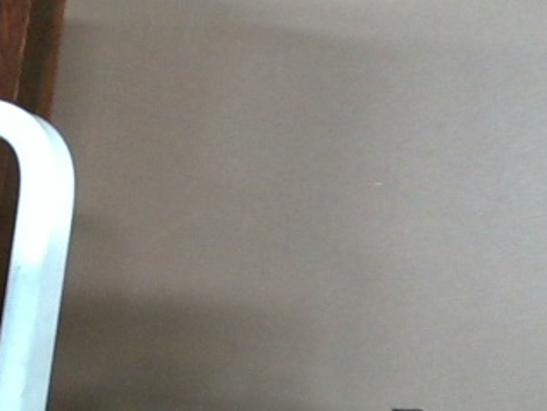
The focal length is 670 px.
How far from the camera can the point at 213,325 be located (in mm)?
282

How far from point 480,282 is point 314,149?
8.4 centimetres

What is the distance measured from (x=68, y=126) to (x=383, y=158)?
0.14 meters

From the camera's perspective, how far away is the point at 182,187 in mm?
289

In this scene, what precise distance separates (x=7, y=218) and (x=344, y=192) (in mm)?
140

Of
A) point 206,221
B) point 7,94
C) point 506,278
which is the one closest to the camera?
point 7,94

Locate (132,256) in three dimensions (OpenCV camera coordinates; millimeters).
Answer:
(-62, 22, 290)

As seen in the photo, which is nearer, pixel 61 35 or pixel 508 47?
pixel 508 47

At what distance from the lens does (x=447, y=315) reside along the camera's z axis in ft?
0.88

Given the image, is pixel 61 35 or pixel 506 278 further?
pixel 61 35

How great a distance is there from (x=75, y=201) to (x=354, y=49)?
0.14 meters

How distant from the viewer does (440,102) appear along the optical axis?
274 millimetres

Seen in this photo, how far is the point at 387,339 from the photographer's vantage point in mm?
270

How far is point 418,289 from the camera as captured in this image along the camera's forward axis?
0.885 feet

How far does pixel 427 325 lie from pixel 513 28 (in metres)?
0.12

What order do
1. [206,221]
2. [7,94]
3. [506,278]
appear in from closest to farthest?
[7,94] → [506,278] → [206,221]

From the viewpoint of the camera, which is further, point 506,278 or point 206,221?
point 206,221

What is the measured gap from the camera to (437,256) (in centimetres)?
26.9

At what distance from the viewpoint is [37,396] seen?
0.455ft

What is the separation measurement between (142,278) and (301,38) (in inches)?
4.88

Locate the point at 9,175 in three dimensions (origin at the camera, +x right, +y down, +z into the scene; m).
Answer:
(-0.074, -0.008, 0.182)

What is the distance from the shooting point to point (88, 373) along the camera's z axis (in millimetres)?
289

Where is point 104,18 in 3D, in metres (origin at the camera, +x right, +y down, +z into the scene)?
(-0.078, -0.086, 0.301)
